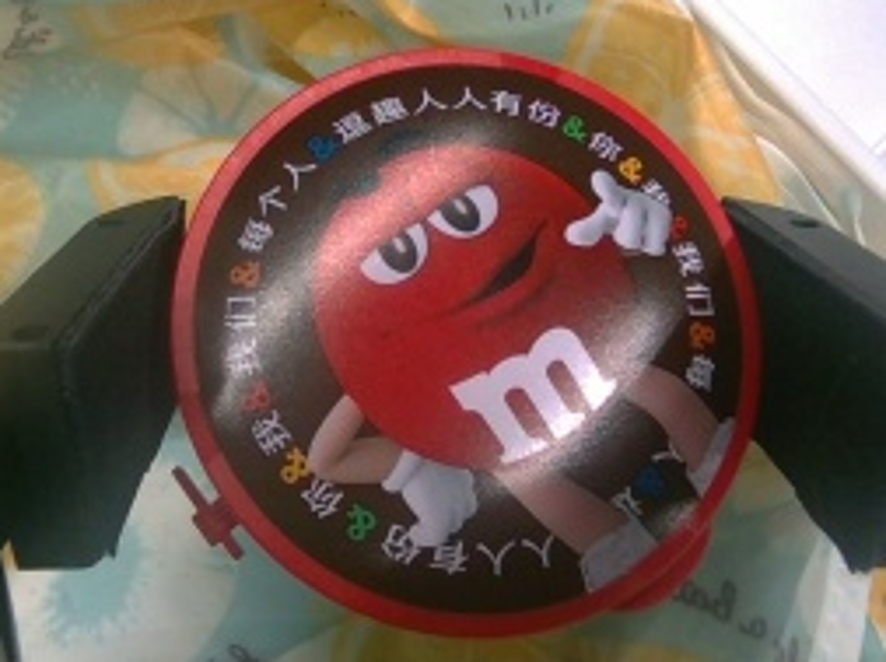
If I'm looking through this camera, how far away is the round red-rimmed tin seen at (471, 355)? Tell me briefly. The round red-rimmed tin seen at (471, 355) appears at a camera distance of 0.086 metres.
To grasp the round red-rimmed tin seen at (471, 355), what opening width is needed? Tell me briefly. The true width of the round red-rimmed tin seen at (471, 355) is 0.066 metres.
